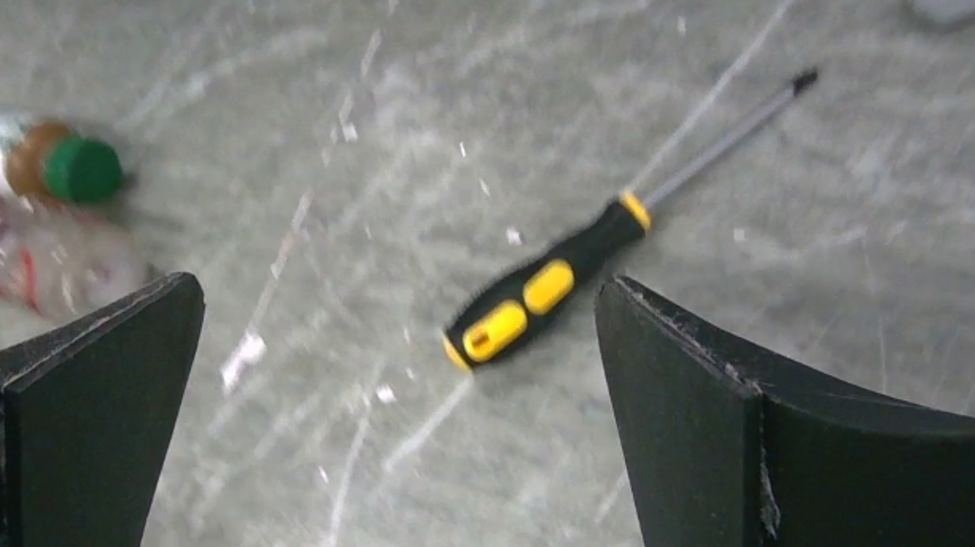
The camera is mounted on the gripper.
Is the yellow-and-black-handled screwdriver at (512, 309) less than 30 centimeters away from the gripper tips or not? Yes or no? yes
